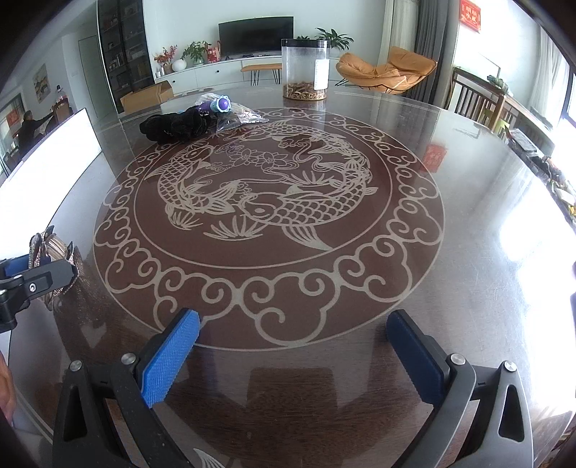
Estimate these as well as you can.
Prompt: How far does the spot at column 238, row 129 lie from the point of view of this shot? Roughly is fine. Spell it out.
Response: Twenty-five centimetres

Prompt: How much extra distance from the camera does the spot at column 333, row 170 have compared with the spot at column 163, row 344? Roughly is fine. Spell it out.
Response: Twelve centimetres

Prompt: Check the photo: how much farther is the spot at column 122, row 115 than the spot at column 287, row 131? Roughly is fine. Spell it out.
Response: One hundred seventy-eight centimetres

